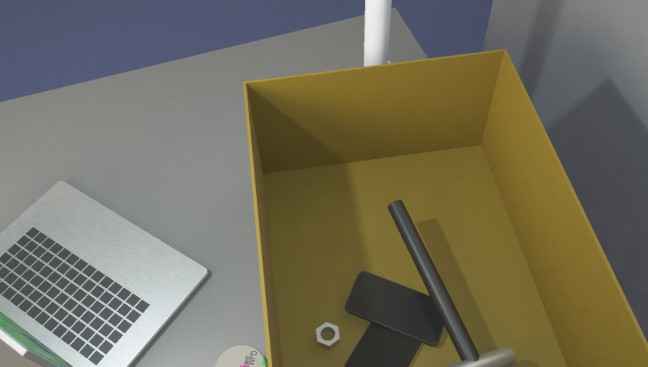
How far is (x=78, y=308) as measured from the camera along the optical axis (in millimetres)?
936

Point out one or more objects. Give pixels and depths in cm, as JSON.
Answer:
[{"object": "phone", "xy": [395, 308], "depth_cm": 90.8}, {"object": "laptop", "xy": [87, 283], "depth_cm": 96.1}, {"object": "nut", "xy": [325, 329], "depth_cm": 90.1}]

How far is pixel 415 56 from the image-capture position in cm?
126.4

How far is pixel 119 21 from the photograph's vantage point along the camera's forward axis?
8.923ft

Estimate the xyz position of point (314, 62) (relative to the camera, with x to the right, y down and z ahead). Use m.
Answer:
(-0.019, -0.246, 1.265)

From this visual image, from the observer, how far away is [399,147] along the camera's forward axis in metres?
1.087

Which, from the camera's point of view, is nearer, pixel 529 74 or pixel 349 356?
pixel 349 356

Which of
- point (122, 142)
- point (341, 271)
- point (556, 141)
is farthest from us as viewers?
point (556, 141)

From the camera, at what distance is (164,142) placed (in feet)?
3.767

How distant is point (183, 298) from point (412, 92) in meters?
0.476

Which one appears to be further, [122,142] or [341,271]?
[122,142]

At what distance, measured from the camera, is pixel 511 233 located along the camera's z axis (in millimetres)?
998

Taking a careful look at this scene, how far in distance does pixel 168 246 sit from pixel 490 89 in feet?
1.888

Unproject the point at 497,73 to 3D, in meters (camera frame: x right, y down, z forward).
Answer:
(0.272, -0.173, 0.975)

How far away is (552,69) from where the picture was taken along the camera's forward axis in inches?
51.04

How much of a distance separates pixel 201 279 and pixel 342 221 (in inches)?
9.64

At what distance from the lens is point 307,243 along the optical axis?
1001mm

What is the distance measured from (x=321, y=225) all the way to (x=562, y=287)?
14.95 inches
